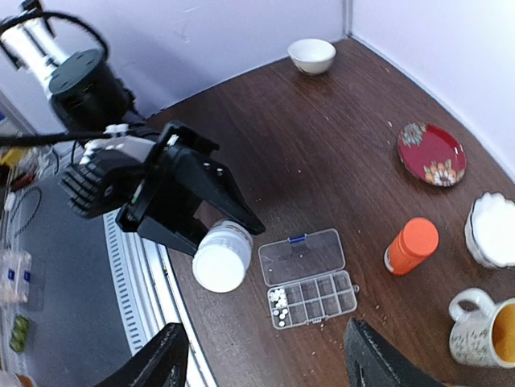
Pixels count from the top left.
fingertips → the orange bottle located at 415,242: 29.0 centimetres.
the pill organizer located at 302,266 lateral offset from the fingertips: Right by 6.4 centimetres.
distance, fingertips to the white bottle located at 220,264: 5.8 centimetres.
fingertip advance needed to reach the pill organizer located at 302,266: 27.7 centimetres.
